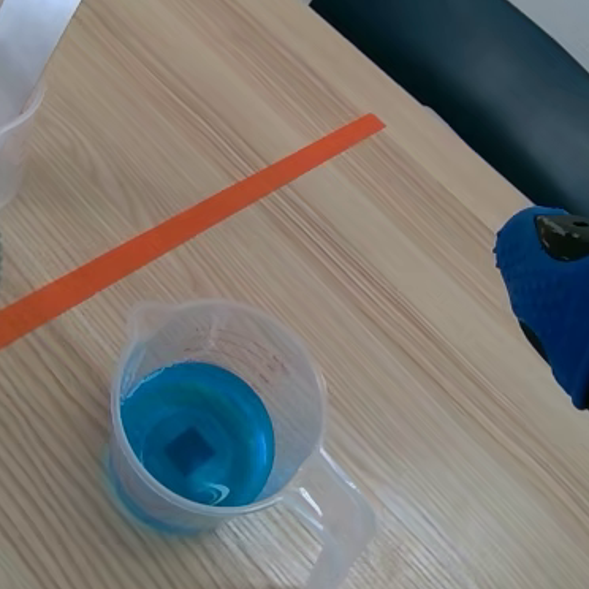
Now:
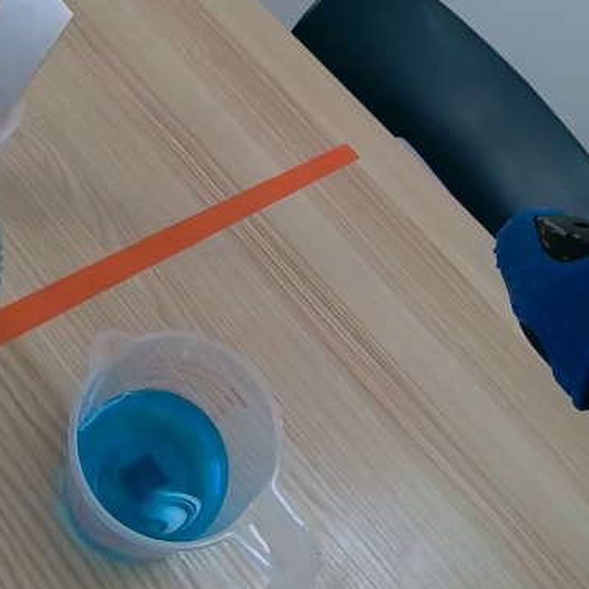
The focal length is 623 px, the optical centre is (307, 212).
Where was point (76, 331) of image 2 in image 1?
[113, 310]
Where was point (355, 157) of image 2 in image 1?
[381, 126]
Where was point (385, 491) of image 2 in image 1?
[434, 457]
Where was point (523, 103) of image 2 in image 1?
[551, 61]
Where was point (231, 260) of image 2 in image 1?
[263, 233]
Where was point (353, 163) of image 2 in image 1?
[380, 132]
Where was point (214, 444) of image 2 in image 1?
[258, 414]
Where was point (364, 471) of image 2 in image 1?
[412, 437]
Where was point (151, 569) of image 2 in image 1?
[202, 541]
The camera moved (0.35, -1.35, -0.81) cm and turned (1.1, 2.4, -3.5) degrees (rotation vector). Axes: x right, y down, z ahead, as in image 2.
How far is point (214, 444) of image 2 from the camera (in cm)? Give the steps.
Same point in image 1: (258, 414)
Lens distortion: small
Without the rotation = (258, 414) rotated by (-1.1, -2.4, 3.5) degrees = (218, 424)
Disparity in y = 424 - 444 = -20 px
Pixels from centre = 424 - 212 = 212 px
Depth = (focal length * move down - pixels from centre * move ahead) / disparity = (623 * (-1.35) - 212 * (-0.81)) / (-20) = (-841.05 - (-171.72)) / (-20) = -669.33 / (-20) = 33.5 cm
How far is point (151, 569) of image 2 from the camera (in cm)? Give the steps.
Same point in image 1: (202, 541)
Lens distortion: too large to triangulate
Depth by eye ~ 30.6 cm
